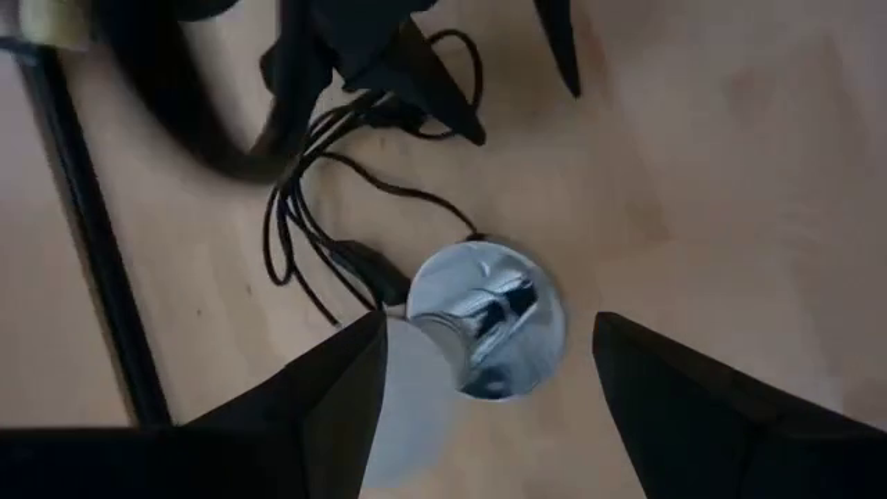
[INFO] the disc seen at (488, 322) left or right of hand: Right.
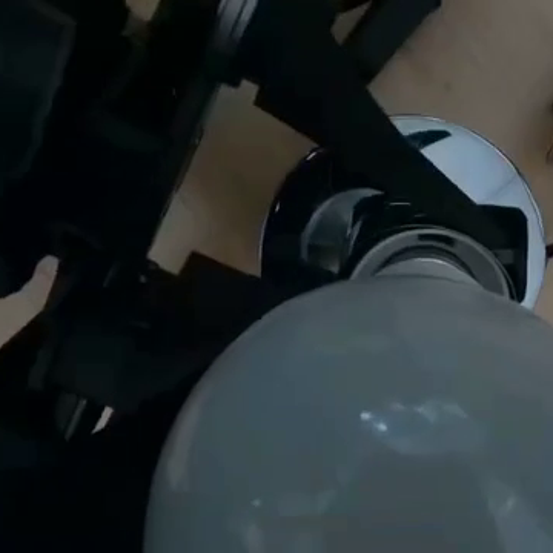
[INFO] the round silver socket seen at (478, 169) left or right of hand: Right.
